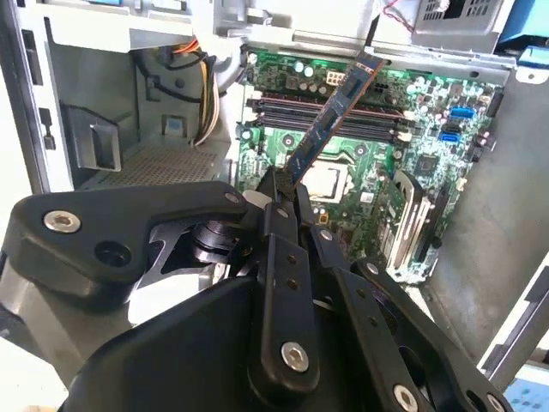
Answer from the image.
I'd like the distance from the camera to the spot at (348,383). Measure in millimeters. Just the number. 70
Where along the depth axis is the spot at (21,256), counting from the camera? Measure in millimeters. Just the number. 63
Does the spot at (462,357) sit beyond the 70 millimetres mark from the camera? Yes
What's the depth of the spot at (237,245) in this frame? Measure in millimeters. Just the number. 111
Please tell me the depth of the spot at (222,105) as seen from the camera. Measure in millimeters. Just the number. 343
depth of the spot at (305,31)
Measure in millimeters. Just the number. 316
